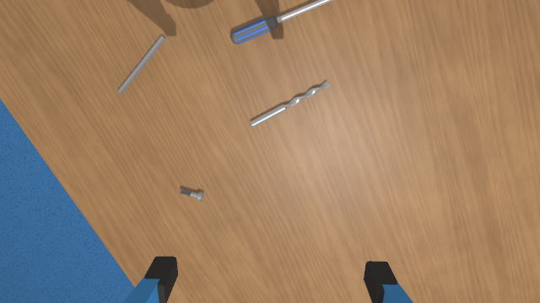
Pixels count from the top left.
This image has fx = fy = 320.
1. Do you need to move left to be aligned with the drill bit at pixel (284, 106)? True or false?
False.
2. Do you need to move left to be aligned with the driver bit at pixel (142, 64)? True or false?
True.
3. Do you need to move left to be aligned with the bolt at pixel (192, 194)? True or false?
True.
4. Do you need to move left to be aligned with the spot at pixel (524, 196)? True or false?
False.
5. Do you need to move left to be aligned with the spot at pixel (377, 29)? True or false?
False.
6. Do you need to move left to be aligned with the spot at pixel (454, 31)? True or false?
False.
